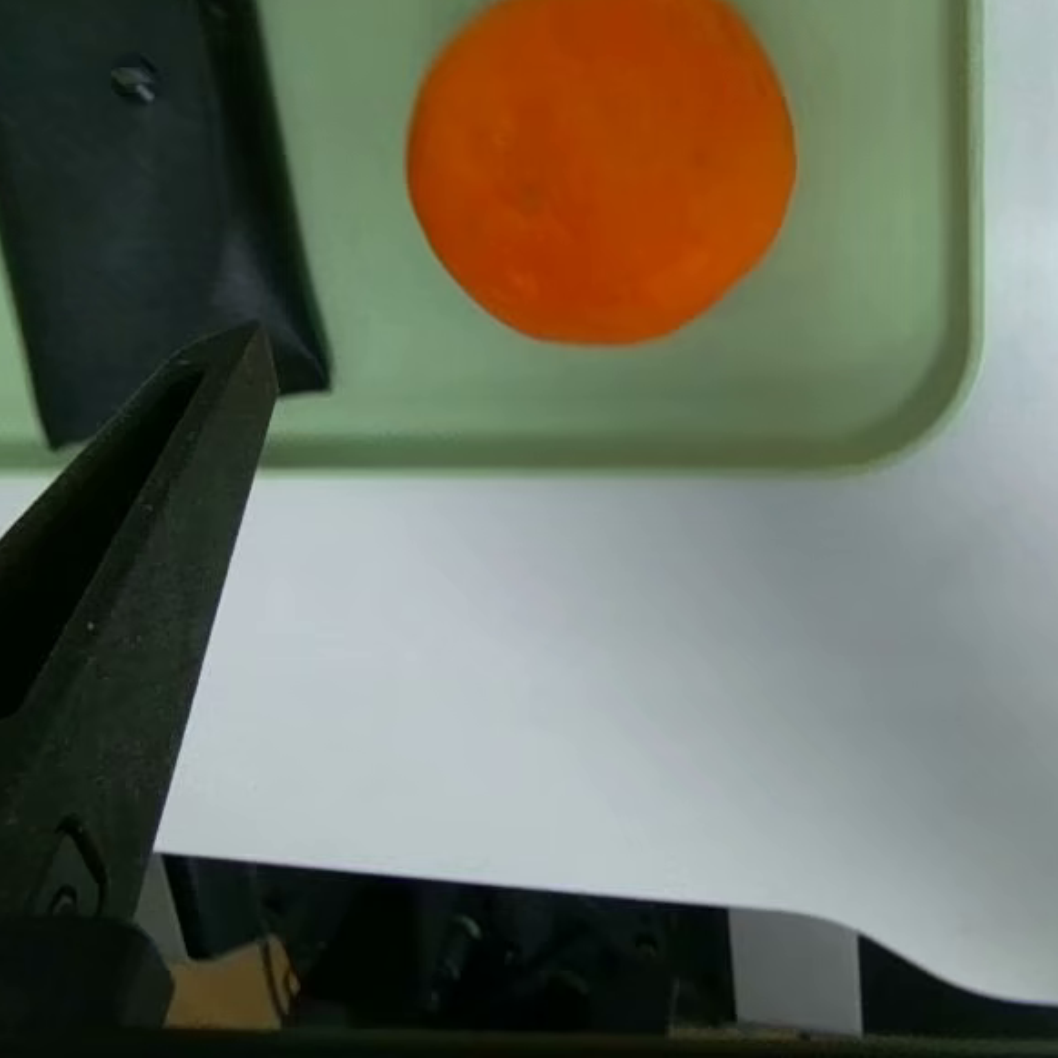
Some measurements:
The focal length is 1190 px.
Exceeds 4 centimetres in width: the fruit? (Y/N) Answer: Y
